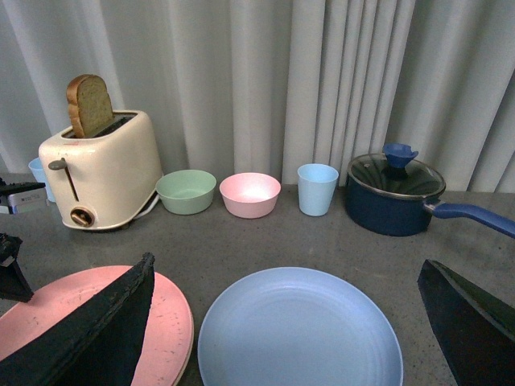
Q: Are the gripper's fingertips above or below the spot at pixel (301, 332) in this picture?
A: Above
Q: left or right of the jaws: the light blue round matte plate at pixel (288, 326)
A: Right
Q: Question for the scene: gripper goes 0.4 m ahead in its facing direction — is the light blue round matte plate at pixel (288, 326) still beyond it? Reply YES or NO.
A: NO
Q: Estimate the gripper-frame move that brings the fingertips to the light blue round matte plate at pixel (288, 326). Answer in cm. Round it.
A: Right by 3 cm, then down by 27 cm, then forward by 19 cm
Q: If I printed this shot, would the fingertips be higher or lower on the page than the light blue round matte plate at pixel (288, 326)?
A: Higher
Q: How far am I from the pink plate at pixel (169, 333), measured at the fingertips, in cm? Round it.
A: Approx. 33 cm
